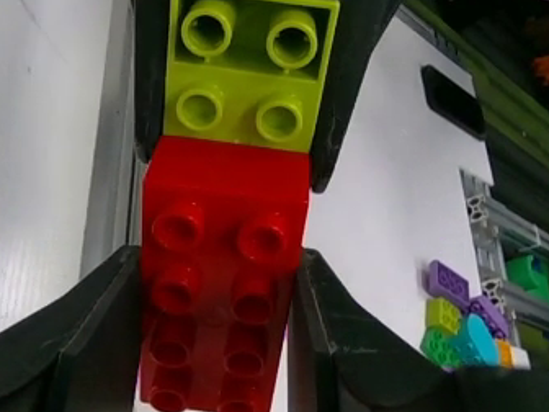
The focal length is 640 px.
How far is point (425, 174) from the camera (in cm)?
80.7
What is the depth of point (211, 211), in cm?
12.3
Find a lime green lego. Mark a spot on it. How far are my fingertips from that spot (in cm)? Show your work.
Where the fingertips would meet: at (204, 265), depth ≈ 14.9 cm
Lime green lego: at (250, 48), depth ≈ 12.8 cm
Forward = object depth − fingertip depth = 12.8 − 14.9 = -2.1 cm
Right of the fingertips ≈ 1.0 cm
Down from the fingertips ≈ -4.6 cm
Total distance = √(forward² + right² + down²) = √((-2.1)² + 1.0² + (-4.6)²) = 5.2 cm
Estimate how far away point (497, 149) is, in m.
3.257
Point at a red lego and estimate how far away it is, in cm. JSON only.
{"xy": [224, 205], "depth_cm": 12.2}
